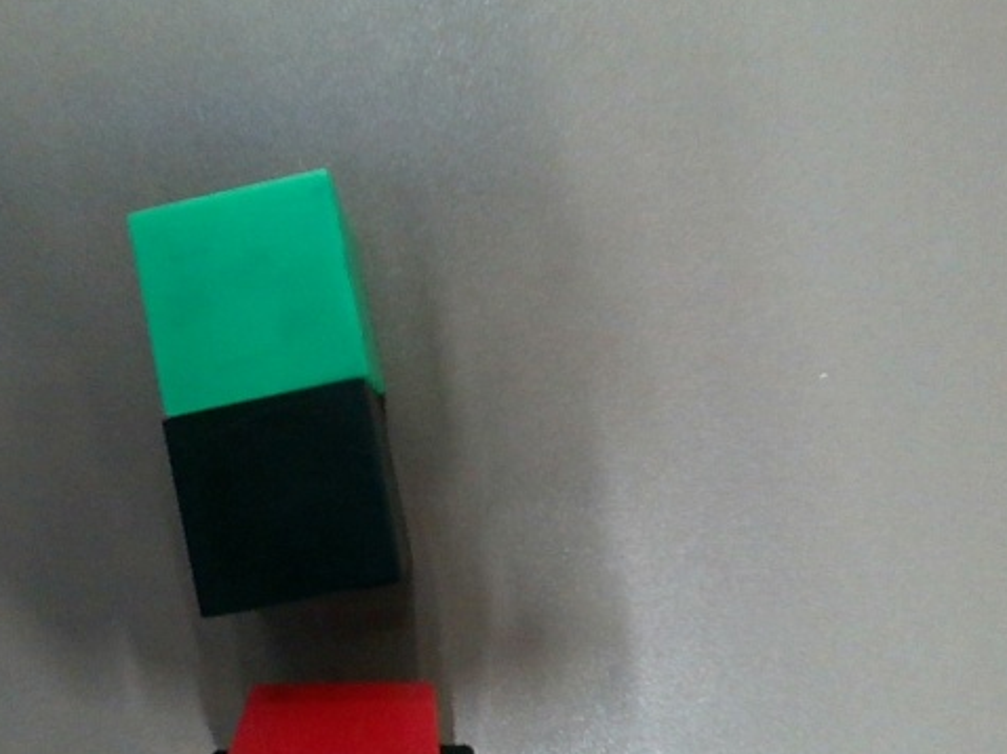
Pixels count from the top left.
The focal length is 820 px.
Q1. Tell me if the green cube at (x=251, y=289) would slide into a 0.8 inches opening without touching the sides. Yes or no?
A1. No.

